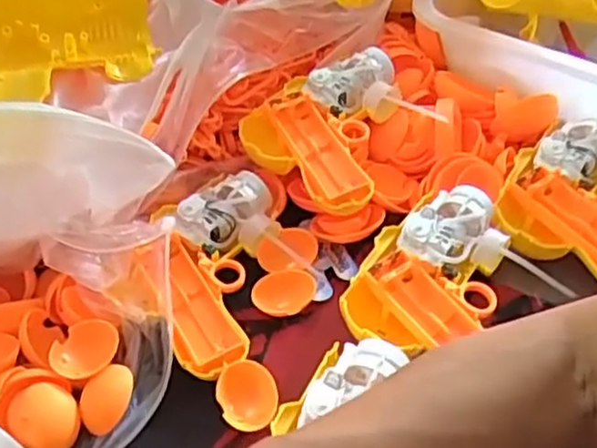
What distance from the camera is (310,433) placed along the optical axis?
0.294m

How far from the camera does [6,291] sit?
18.82 inches

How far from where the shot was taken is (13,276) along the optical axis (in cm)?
47.6

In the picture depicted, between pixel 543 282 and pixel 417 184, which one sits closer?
pixel 543 282

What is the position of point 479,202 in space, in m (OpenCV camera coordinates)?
(0.124, -0.015, 0.483)

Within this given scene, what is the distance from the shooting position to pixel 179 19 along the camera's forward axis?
1.731ft

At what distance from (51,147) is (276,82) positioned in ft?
0.733

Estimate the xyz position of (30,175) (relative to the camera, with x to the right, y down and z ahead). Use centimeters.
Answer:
(-14.9, -2.7, 39.1)

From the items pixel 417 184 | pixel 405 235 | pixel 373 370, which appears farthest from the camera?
pixel 417 184

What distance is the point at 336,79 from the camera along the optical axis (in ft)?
1.787

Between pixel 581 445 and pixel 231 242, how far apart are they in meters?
0.267

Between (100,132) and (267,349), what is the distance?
0.174m

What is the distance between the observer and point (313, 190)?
0.492 m

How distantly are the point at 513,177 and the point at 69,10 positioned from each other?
332mm

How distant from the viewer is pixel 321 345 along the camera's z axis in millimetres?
459

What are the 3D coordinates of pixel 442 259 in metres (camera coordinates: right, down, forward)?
(0.094, 0.023, 0.460)

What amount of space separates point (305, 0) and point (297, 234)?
7.17 inches

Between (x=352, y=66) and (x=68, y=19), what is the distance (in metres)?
0.211

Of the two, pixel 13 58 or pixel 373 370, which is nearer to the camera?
pixel 373 370

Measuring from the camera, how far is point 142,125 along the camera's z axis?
486 mm

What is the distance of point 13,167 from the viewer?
38.5cm

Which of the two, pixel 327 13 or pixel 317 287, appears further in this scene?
pixel 327 13

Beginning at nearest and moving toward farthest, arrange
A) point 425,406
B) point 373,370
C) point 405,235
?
point 425,406 < point 373,370 < point 405,235
